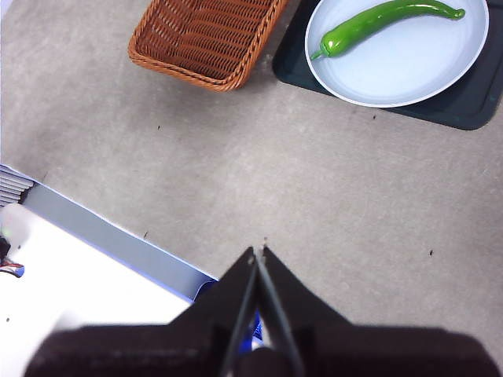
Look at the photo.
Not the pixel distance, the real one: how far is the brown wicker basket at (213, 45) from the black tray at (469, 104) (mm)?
340

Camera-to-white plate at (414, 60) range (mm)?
417

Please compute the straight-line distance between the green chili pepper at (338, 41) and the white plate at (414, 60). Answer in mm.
91

